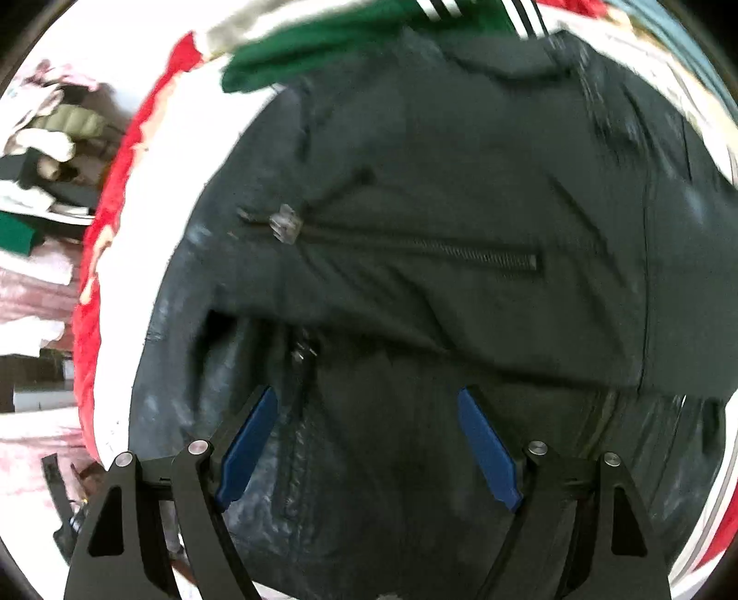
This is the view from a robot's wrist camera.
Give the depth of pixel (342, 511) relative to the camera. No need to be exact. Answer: 0.14 m
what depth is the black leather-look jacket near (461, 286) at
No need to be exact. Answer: 0.13 m
